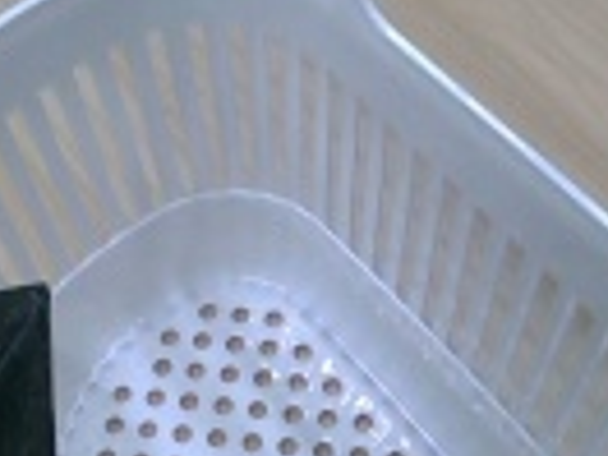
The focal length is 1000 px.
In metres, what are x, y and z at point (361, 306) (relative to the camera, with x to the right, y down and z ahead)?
(0.013, 0.019, 0.234)

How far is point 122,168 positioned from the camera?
0.719 ft

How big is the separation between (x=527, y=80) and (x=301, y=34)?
129mm

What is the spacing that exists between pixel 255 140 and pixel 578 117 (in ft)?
0.367

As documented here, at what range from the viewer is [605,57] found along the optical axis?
0.303 metres

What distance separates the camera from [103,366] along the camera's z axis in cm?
24.4

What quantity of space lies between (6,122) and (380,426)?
4.36 inches

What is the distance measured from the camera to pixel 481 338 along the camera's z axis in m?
0.199

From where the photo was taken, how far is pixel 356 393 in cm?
24.1

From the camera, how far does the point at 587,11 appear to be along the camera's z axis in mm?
313

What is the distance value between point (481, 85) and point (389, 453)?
0.391ft

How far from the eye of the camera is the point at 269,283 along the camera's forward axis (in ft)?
0.837

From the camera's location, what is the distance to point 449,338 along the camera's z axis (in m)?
0.211

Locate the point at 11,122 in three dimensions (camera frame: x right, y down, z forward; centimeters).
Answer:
(-5.5, -2.0, 18.8)

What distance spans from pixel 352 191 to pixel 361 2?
0.051 meters

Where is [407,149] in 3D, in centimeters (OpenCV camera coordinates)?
(1.8, -1.4, 18.3)

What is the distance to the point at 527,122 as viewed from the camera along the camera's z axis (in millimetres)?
291
